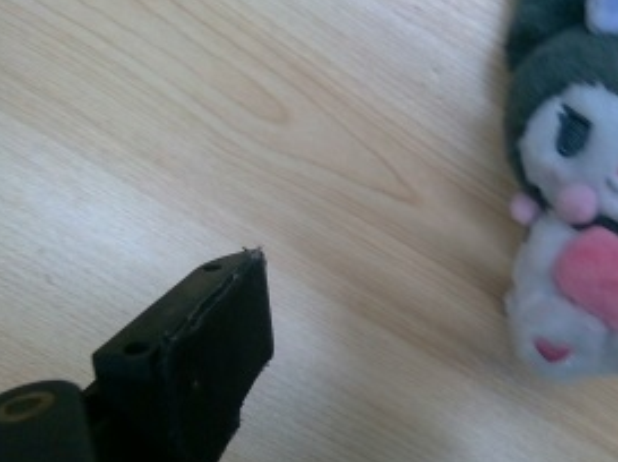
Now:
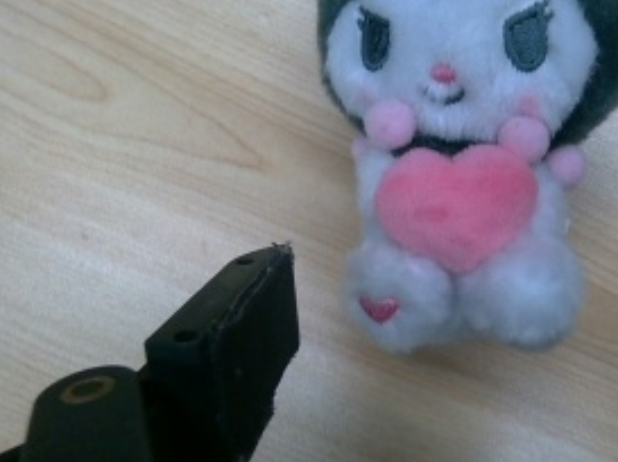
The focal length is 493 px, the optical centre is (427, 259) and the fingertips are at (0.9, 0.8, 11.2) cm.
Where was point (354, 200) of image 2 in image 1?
[502, 248]
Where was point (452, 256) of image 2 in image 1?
out of view
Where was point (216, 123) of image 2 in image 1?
[379, 158]
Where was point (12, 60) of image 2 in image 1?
[207, 75]
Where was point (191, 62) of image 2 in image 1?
[365, 101]
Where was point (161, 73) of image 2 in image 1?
[338, 107]
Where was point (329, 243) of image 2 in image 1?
[461, 275]
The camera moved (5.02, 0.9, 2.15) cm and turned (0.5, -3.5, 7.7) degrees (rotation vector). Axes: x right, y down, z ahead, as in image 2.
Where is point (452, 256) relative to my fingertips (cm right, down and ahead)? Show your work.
Same point in image 1: out of view, so can't triangulate
Depth ≈ 9.3 cm
Right of the camera = (x − centre x) × depth ÷ focal length = (452 − 427) × 9.3 ÷ 493 = 0.5 cm
Down from the camera = (y − centre y) × depth ÷ focal length = (256 − 259) × 9.3 ÷ 493 = -0.1 cm
Offset = (right, down, depth) − fingertips = (0.5, -0.1, 9.3) − (0.9, 0.8, 11.2) = (-0.4, -0.9, -1.9) cm
Is that point where the fingertips would close? maybe
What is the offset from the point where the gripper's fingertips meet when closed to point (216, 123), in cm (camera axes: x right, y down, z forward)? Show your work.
Same point in image 1: (379, 158)
Lens distortion: small
Without the rotation = (379, 158) rotated by (-0.5, 3.5, -7.7) degrees = (397, 168)
Disparity in x = 397 − 216 = 181 px
Pixels from centre = 397 − 427 = -30 px
Depth = (focal length × move right − pixels from centre × move ahead) ÷ disparity = (493 × 5.02 − (-30) × 2.15) ÷ 181 = (2474.86 − (-64.5)) ÷ 181 = 2539.36 ÷ 181 = 14.0 cm
Right of the camera = (x − centre x) × depth ÷ focal length = (216 − 427) × 14.0 ÷ 493 = -6.0 cm
Down from the camera = (y − centre y) × depth ÷ focal length = (123 − 259) × 14.0 ÷ 493 = -3.9 cm
Offset = (right, down, depth) − fingertips = (-6.0, -3.9, 14.0) − (0.9, 0.8, 11.2) = (-6.9, -4.7, 2.8) cm
Is that point where the fingertips would close? no
